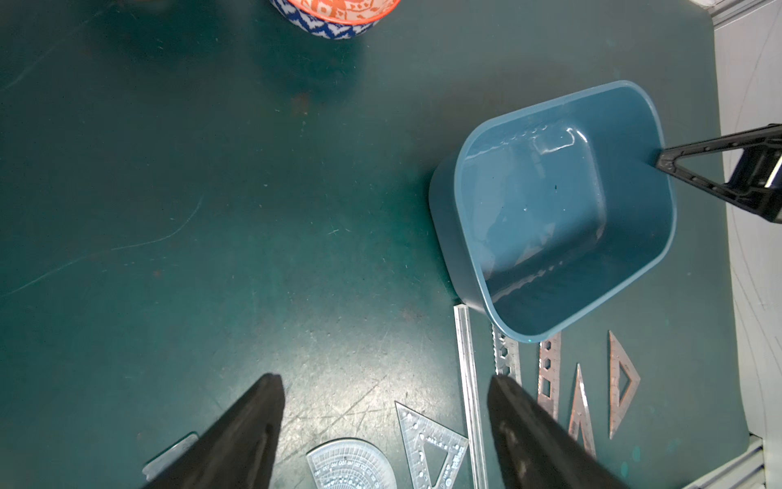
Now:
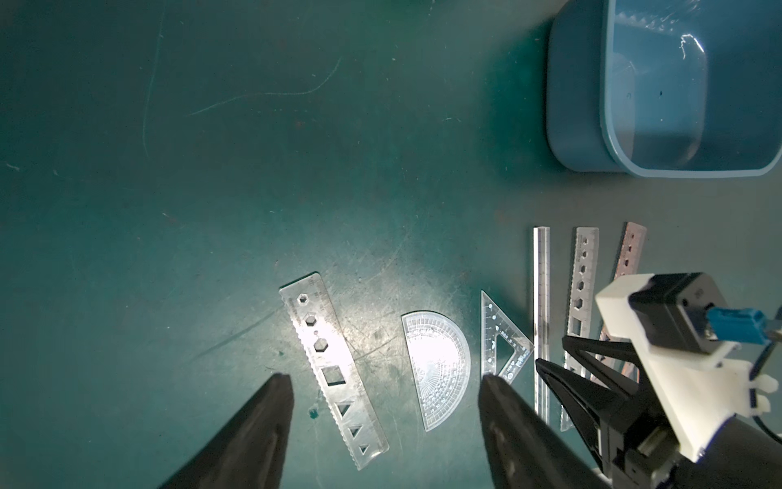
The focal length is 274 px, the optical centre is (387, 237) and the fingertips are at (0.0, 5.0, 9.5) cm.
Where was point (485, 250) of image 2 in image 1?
[396, 353]
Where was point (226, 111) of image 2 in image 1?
[60, 279]
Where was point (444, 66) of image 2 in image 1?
[324, 181]
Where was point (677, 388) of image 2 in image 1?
out of view
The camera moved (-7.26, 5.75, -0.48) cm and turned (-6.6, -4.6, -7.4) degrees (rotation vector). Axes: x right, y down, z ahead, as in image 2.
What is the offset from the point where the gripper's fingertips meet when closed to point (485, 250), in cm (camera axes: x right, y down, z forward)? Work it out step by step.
In image 1: (396, 353)
Lens distortion: small
Corrected for the turn = (396, 353) rotated by (6.6, 4.6, 7.4) degrees = (405, 319)
Disparity in x = 405 - 485 = -80 px
Pixels from centre = 405 - 387 = 18 px
Depth = (focal length · move right - pixels from centre · move ahead) / disparity = (274 · (-7.26) - 18 · (-0.48)) / (-80) = (-1989.24 - (-8.64)) / (-80) = -1980.6 / (-80) = 24.8 cm
Right of the camera = (x - centre x) · depth / focal length = (485 - 387) · 24.8 / 274 = 8.9 cm
Down from the camera = (y - centre y) · depth / focal length = (250 - 237) · 24.8 / 274 = 1.2 cm
From the fingertips = (right, down, depth) - fingertips = (8.9, 1.2, 24.8) - (0.0, 5.0, 9.5) = (8.9, -3.8, 15.3) cm
If I closed now, would that point be between the fingertips? no
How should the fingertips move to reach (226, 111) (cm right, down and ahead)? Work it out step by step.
In image 1: (60, 279)
Lens distortion: small
Corrected for the turn = (60, 279) rotated by (6.6, 4.6, 7.4) degrees = (109, 208)
Disparity in x = 109 - 226 = -117 px
Pixels from centre = 109 - 387 = -278 px
Depth = (focal length · move right - pixels from centre · move ahead) / disparity = (274 · (-7.26) - (-278) · (-0.48)) / (-117) = (-1989.24 - 133.44) / (-117) = -2122.68 / (-117) = 18.1 cm
Right of the camera ≈ -10.6 cm
Down from the camera ≈ -7.8 cm
From the fingertips = (right, down, depth) - fingertips = (-10.6, -7.8, 18.1) - (0.0, 5.0, 9.5) = (-10.6, -12.8, 8.6) cm
If I closed now, would that point be between the fingertips? no
